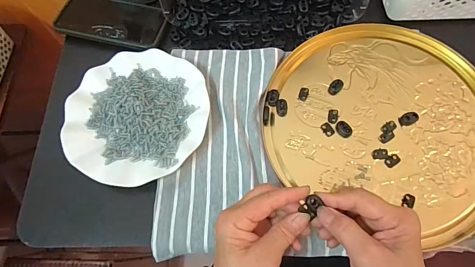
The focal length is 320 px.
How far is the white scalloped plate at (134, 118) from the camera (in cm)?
42.3
